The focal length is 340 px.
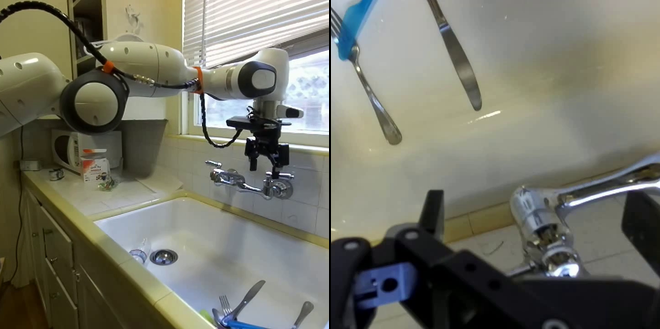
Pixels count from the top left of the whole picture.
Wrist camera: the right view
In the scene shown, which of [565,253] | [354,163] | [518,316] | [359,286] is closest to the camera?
[518,316]

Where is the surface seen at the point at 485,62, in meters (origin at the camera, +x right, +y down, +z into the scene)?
(-0.015, -0.150, 0.493)

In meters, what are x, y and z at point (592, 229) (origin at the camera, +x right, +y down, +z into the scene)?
(0.101, 0.068, 0.362)

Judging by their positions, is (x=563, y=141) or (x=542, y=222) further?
(x=563, y=141)

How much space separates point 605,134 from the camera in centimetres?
43.0

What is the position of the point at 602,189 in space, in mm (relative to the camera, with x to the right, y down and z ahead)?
(79, 19, 256)

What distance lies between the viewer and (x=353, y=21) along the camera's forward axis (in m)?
0.44

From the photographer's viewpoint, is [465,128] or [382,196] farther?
[465,128]

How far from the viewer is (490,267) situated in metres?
0.09

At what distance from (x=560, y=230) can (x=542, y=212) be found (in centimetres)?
1.7

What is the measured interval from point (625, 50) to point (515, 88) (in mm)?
170

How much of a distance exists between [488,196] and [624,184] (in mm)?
188

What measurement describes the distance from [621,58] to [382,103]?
0.36 m

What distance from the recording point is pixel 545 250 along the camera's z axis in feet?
0.73

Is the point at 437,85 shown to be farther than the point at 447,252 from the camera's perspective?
Yes

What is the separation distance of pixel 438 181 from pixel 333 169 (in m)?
0.15

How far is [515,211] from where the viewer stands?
251 millimetres

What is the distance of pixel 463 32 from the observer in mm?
473

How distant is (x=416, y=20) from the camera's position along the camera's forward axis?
1.500 feet

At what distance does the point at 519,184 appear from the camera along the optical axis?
40.9 centimetres

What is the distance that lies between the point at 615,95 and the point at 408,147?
0.32 m

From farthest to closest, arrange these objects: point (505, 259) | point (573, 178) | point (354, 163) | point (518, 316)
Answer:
1. point (354, 163)
2. point (573, 178)
3. point (505, 259)
4. point (518, 316)

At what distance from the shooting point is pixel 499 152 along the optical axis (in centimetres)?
45.3
